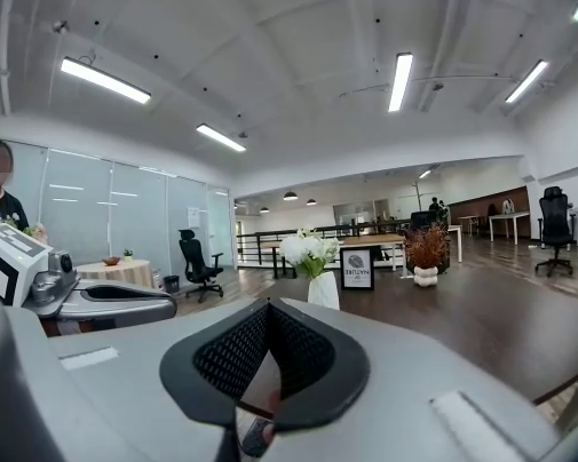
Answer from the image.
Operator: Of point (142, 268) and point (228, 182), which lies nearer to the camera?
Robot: Point (142, 268)
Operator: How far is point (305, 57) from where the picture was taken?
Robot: About 197 cm
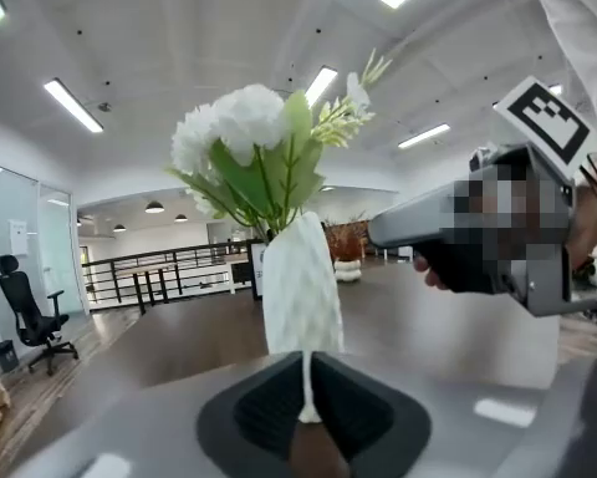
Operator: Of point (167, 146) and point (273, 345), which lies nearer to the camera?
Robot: Point (273, 345)
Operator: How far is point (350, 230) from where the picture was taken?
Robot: About 70 cm
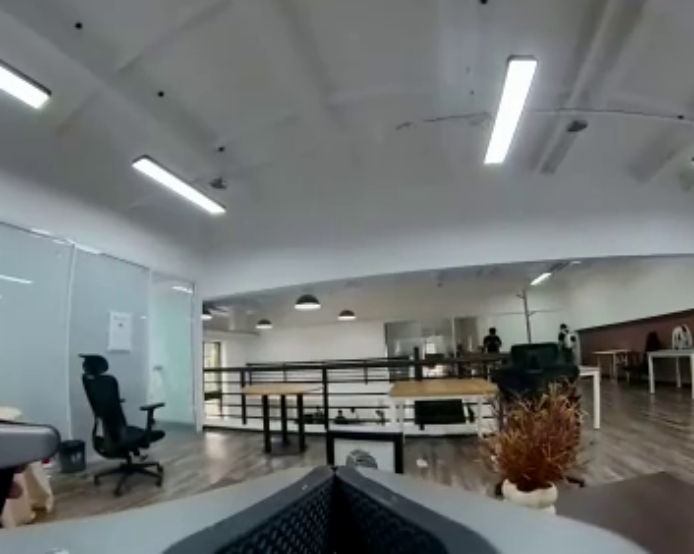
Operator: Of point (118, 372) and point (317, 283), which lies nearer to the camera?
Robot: Point (118, 372)
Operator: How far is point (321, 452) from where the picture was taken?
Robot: About 278 cm
